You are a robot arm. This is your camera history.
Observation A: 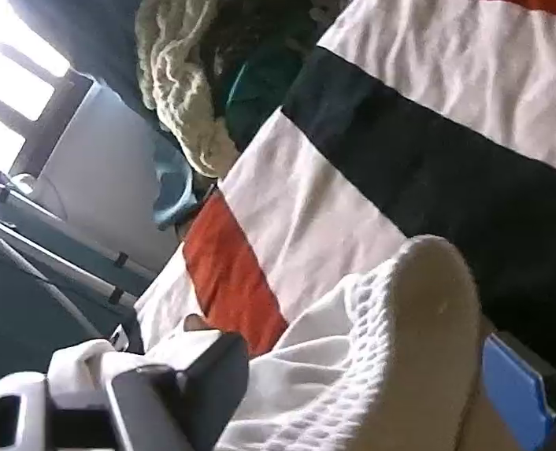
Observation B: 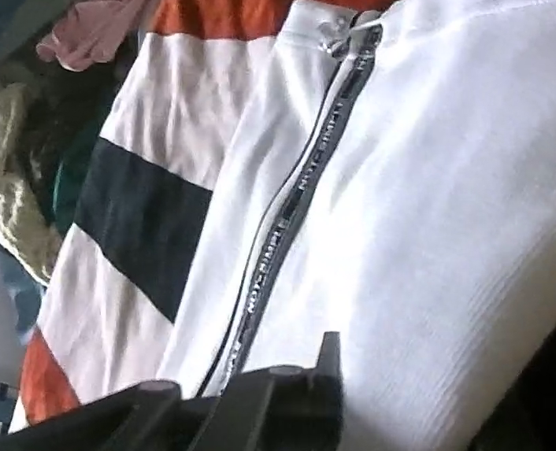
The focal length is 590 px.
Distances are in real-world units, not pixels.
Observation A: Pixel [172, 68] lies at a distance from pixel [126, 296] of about 0.65 m.
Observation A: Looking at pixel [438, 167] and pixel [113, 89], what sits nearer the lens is pixel [438, 167].
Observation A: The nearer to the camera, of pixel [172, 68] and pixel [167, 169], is pixel [172, 68].
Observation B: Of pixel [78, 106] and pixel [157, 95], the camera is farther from pixel [78, 106].
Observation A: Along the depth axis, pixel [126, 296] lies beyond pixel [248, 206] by 1.00 m.
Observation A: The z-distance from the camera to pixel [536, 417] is 0.10 m.
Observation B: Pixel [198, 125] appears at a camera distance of 0.43 m.
